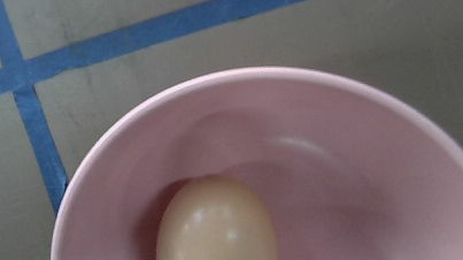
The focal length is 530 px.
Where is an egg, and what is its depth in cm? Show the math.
Location: (217, 241)
Endpoints: (156, 256), (277, 256)
Size in pixels = 277 - 156 = 121 px
Real size ≈ 4.2 cm
Distance from the camera = focal length × real size / size in pixels = 530 × 4.2 / 121 = 18.4 cm
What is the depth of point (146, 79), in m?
0.208
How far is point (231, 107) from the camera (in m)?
0.178
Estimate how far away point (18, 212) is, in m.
0.231
